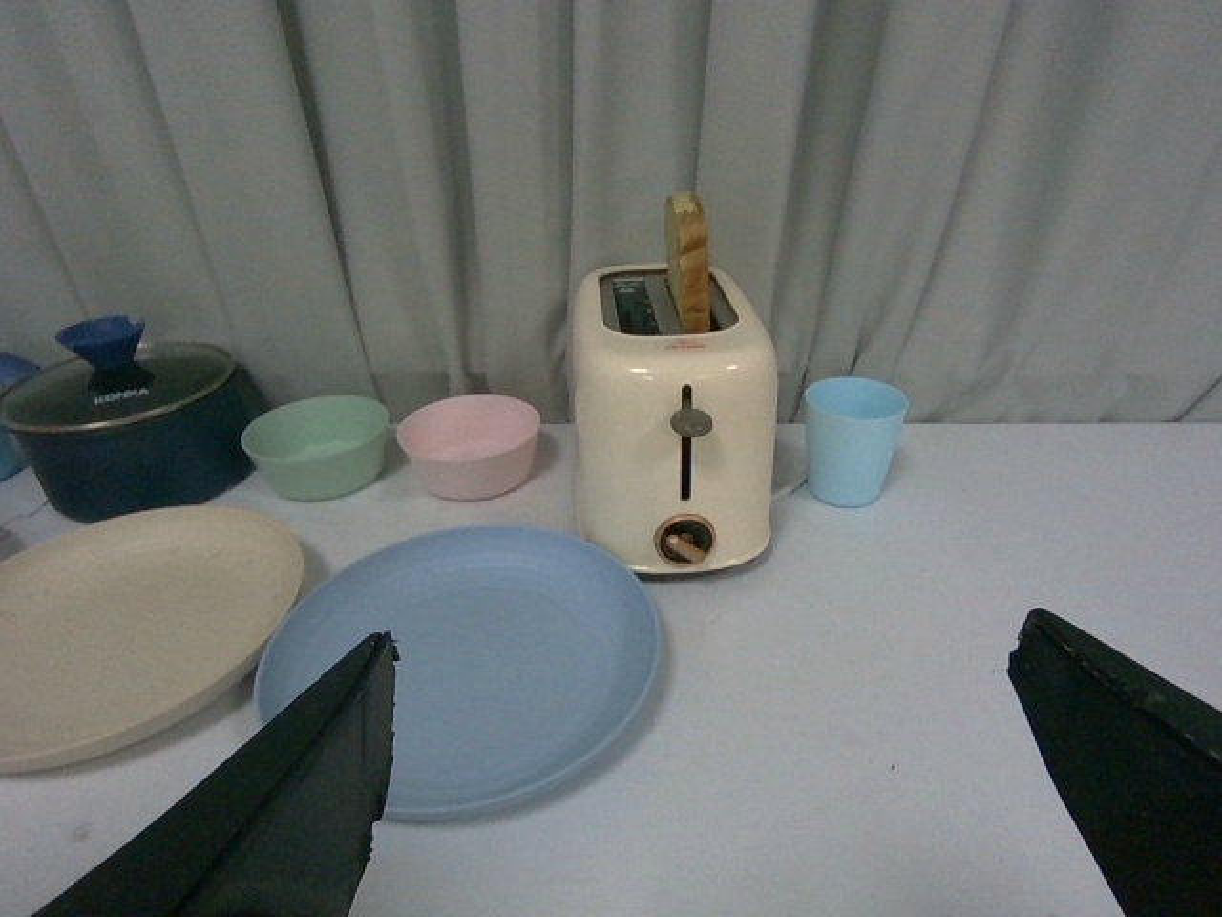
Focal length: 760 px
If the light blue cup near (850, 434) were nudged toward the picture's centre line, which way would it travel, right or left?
left
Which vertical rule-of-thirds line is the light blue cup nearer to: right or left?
right
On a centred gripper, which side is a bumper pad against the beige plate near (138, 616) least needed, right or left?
right
